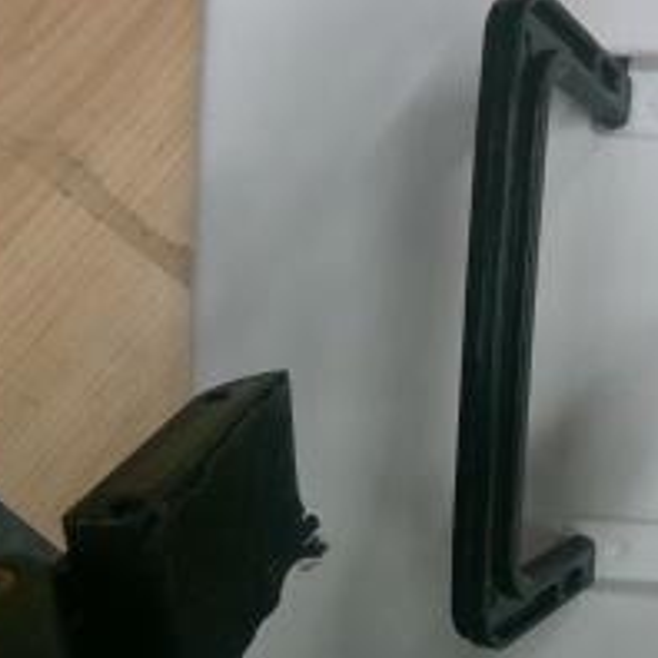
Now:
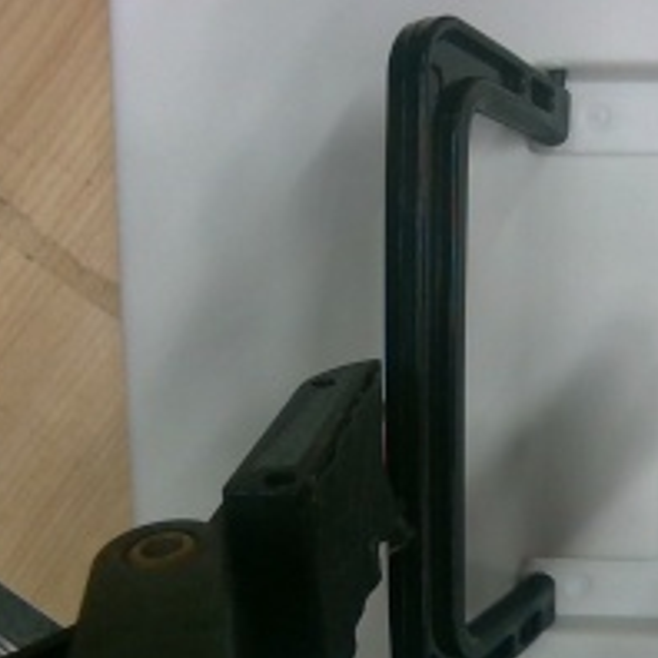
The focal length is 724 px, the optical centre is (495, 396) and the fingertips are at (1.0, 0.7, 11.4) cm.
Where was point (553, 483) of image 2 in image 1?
[597, 452]
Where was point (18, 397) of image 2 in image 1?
[74, 351]
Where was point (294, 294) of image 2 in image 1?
[362, 259]
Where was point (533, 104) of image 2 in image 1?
[602, 84]
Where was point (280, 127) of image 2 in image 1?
[358, 100]
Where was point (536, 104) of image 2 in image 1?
[605, 84]
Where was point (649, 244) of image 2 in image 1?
out of view
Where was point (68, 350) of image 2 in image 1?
[127, 308]
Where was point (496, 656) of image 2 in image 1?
[543, 602]
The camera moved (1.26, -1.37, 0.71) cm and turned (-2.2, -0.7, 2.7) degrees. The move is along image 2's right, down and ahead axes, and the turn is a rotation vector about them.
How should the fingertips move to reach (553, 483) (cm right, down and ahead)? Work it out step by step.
In image 1: (597, 452)
Lens distortion: small
Without the rotation = (597, 452) rotated by (2.2, 0.7, -2.7) degrees = (608, 419)
Parallax in y = 419 − 483 = -64 px
Pixels from centre = 419 − 396 = 23 px
Depth = (focal length × move down − pixels from centre × move ahead) / parallax = (724 × (-1.37) − 23 × 0.71) / (-64) = (-991.88 − 16.33) / (-64) = -1008.21 / (-64) = 15.8 cm
Right of the camera = (x − centre x) × depth / focal length = (553 − 495) × 15.8 / 724 = 1.3 cm
Down from the camera = (y − centre y) × depth / focal length = (483 − 396) × 15.8 / 724 = 1.9 cm
Offset = (right, down, depth) − fingertips = (1.3, 1.9, 15.8) − (1.0, 0.7, 11.4) = (0.3, 1.2, 4.4) cm
Is that point where the fingertips would close? no
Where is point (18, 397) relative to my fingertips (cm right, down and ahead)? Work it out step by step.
In image 1: (74, 351)
Lens distortion: small
Without the rotation = (74, 351) rotated by (2.2, 0.7, -2.7) degrees = (82, 343)
Parallax in x = 82 − 18 = 64 px
Pixels from centre = 82 − 495 = -413 px
Depth = (focal length × move right − pixels from centre × move ahead) / parallax = (724 × 1.26 − (-413) × 0.71) / 64 = (912.24 − (-293.23)) / 64 = 1205.47 / 64 = 18.8 cm
Right of the camera = (x − centre x) × depth / focal length = (18 − 495) × 18.8 / 724 = -12.4 cm
Down from the camera = (y − centre y) × depth / focal length = (397 − 396) × 18.8 / 724 = 0.0 cm
Offset = (right, down, depth) − fingertips = (-12.4, 0.0, 18.8) − (1.0, 0.7, 11.4) = (-13.4, -0.7, 7.4) cm
Is that point where the fingertips would close? no
